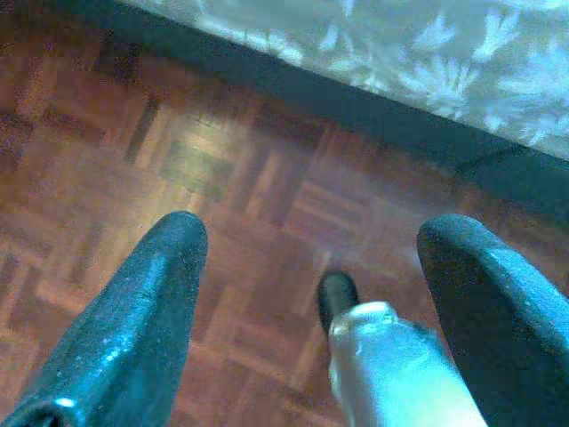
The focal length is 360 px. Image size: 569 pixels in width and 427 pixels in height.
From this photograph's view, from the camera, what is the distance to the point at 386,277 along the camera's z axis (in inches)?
26.15

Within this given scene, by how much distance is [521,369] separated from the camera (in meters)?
0.062

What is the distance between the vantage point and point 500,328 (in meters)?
0.067

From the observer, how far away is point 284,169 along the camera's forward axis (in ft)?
2.197

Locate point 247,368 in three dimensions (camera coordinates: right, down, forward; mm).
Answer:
(-76, 294, 680)

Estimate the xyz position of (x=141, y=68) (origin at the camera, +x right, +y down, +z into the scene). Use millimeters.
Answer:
(-275, -271, 680)

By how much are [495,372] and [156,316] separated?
0.209ft

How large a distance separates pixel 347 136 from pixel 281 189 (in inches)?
6.08

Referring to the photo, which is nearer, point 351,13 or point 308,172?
point 351,13

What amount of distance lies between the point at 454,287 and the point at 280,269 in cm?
59.8

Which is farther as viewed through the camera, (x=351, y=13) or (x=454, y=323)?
(x=351, y=13)

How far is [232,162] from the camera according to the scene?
0.675m

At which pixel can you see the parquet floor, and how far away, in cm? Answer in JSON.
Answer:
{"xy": [115, 151], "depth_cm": 68.7}

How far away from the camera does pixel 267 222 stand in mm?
673

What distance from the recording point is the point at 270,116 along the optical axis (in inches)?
26.29

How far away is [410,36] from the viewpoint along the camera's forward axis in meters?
0.306

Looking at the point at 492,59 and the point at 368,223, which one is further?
the point at 368,223

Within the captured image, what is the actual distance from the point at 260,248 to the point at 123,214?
27.1cm
